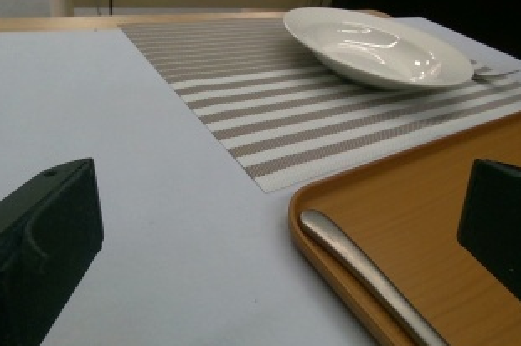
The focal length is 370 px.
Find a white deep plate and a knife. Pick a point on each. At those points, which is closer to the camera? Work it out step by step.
White deep plate: pixel (376, 45), depth ≈ 46.9 cm
Knife: pixel (372, 286), depth ≈ 18.0 cm
Comparison: 18.0 < 46.9
Closer: knife
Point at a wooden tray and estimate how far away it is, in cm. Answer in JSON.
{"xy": [422, 208], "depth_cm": 24.2}
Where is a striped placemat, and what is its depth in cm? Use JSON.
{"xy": [280, 107], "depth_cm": 32.4}
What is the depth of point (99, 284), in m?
0.166
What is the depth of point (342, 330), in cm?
16.8
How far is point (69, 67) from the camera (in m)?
0.319
